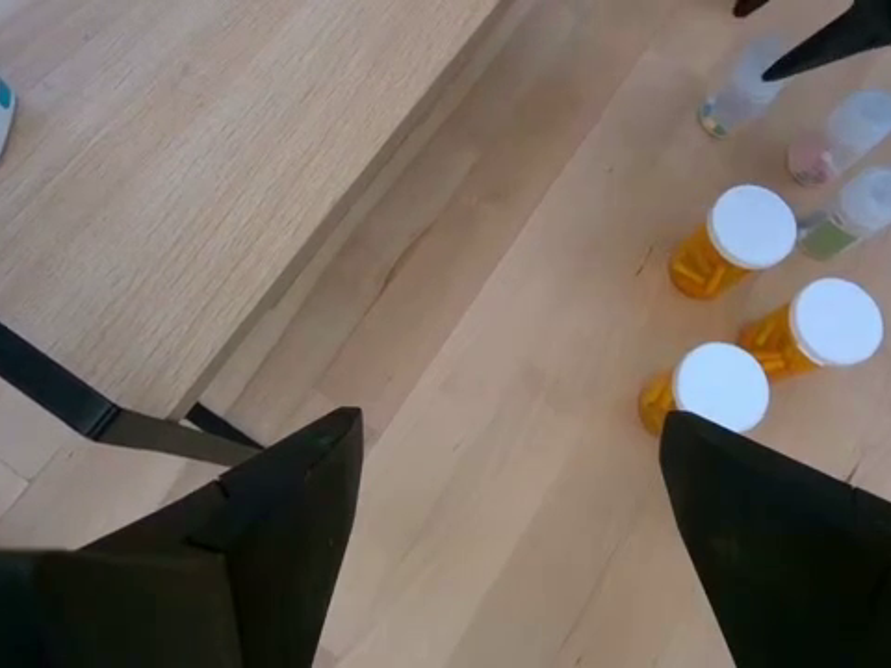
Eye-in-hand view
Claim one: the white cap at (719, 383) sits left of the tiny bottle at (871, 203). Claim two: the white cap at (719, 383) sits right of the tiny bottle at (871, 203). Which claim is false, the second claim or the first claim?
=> the second claim
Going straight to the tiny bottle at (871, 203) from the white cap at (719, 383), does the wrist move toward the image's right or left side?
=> right
